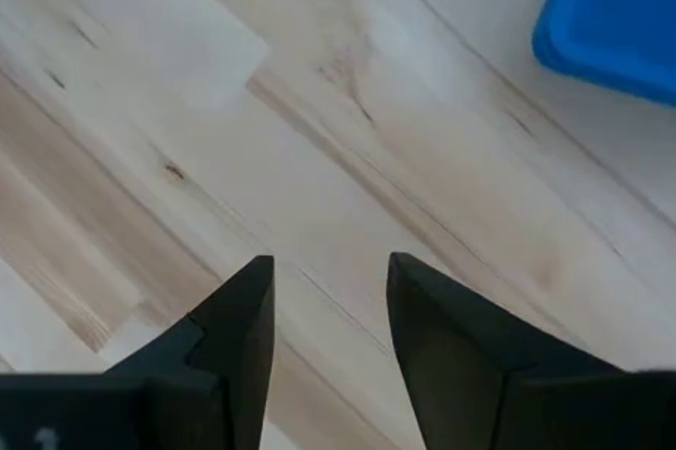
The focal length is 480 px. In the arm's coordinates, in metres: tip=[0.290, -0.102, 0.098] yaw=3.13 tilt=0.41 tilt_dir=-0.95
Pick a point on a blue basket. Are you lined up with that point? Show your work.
Blue basket: pixel (645, 28)
Spot straight below the gripper: (374, 226)
Error right in the picture ≈ 0.105 m
Error up in the picture ≈ 0.080 m
Picture right, in the arm's axes = (cos(yaw), sin(yaw)) = (cos(3.13), sin(3.13)) = (-1.000, 0.012)
Picture up, in the arm's axes = (-sin(yaw), cos(yaw)) = (-0.012, -1.000)
Move = error right × picture right + error up × picture up = 0.105 × (-1.000, 0.012) + 0.080 × (-0.012, -1.000) = (-0.106, -0.079) m
Target = tip + move = (0.290, -0.102) + (-0.106, -0.079) = (0.184, -0.181) m
Distance to move = √((-0.106)² + (-0.079)²) = 0.132 m
Lined up (within 0.02 m)? 0.132 ≥ 0.02, so no
